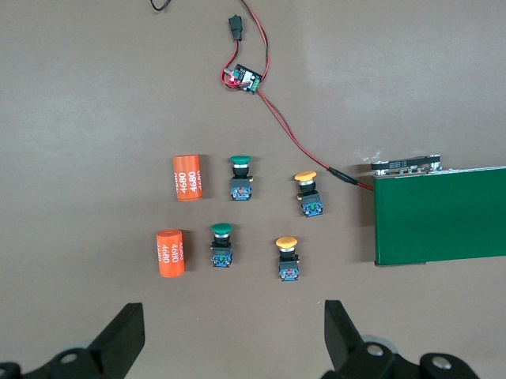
<question>how should u move the fingers to reach the orange cylinder at x=186, y=165 (side, height, depth)
[cm] No need to be exact.</question>
<answer>Left: 11 centimetres, up: 8 centimetres, forward: 38 centimetres.</answer>
<question>how far left-right is the green-capped button at x=220, y=229 relative to the hand
[cm] No need to be exact.</question>
<answer>Left: 5 centimetres.</answer>
<question>So is the yellow-capped button at x=285, y=242 left of the fingers, or right of them?</question>
<answer>Right.</answer>
<question>Estimate depth: the green-capped button at x=220, y=229. [cm] No need to be exact.</question>
<answer>Approx. 56 centimetres.</answer>
<question>Is the yellow-capped button at x=285, y=242 beyond where the jaws end up after a 19 centimetres advance along their pointing direction? Reply YES or NO.</question>
<answer>YES.</answer>
<question>Gripper-frame vertical error to the small circuit board at x=243, y=76 in cm? No need to be exact.</question>
<answer>Up: 23 centimetres.</answer>
<question>Camera distance of the small circuit board at x=243, y=76 in cm? No need to be exact.</question>
<answer>Approx. 53 centimetres.</answer>
